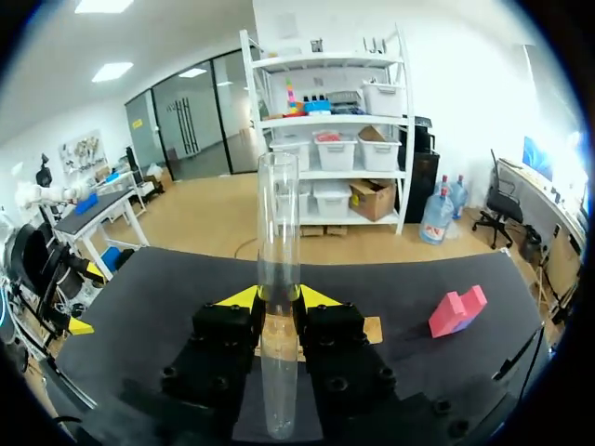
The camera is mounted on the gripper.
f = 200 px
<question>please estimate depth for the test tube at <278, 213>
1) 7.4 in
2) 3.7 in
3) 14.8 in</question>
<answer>2)</answer>
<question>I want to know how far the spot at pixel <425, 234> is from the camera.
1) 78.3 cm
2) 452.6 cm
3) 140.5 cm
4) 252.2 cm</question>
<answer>3)</answer>
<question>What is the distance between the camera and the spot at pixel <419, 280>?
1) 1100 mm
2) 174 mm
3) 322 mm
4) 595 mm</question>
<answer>3)</answer>
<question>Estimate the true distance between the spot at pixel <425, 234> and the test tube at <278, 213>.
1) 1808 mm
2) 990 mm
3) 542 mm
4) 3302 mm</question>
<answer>1)</answer>
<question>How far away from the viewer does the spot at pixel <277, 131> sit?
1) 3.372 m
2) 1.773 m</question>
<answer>2)</answer>
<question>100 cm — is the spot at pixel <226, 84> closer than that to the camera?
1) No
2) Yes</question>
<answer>1)</answer>
